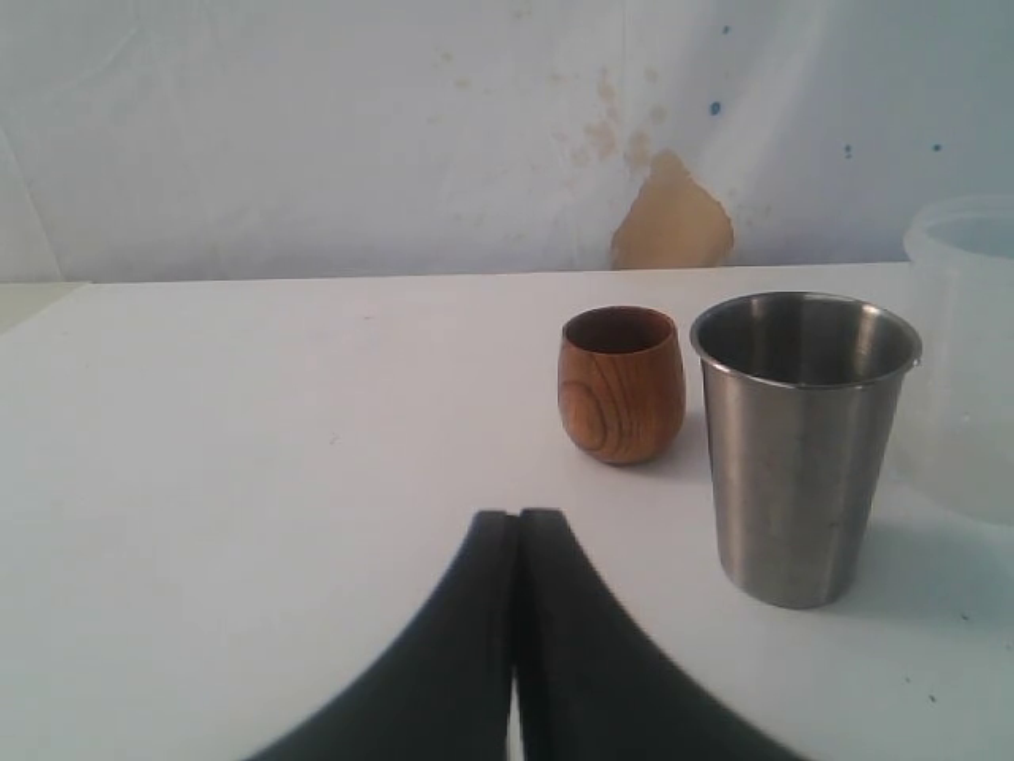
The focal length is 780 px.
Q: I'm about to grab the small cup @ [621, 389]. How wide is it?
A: 0.070 metres
